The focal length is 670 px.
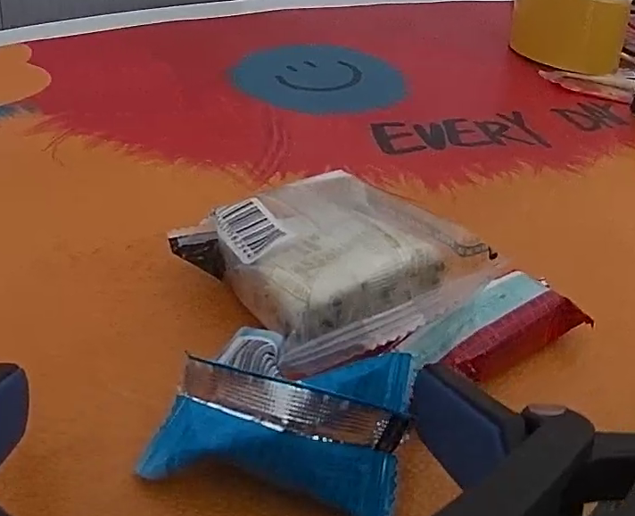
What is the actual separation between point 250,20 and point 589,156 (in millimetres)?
227

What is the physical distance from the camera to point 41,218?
8.77 inches

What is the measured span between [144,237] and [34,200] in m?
0.050

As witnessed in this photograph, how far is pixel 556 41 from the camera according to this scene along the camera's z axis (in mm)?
379

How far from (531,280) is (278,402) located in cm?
9.5

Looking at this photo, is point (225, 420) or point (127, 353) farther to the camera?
point (127, 353)

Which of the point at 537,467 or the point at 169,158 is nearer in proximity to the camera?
the point at 537,467

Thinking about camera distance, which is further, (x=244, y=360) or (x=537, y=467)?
(x=244, y=360)

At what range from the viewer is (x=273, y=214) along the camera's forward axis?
0.187m

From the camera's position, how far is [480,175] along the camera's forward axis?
0.276 m

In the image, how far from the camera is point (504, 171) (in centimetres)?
28.2

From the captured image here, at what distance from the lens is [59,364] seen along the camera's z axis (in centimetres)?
17.3

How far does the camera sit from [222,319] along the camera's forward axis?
194mm

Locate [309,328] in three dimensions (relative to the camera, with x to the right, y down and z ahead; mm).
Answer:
(-2, 17, 157)

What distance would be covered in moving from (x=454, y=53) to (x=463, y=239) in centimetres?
25.0

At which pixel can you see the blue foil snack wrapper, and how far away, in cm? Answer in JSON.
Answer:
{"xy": [276, 444], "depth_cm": 13.6}

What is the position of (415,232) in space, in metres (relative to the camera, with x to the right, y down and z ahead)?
(0.026, -0.007, 0.178)

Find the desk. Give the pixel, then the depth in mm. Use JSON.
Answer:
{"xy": [53, 243], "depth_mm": 213}

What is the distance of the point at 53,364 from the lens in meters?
0.173

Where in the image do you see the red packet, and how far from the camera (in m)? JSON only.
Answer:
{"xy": [508, 332], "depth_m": 0.179}
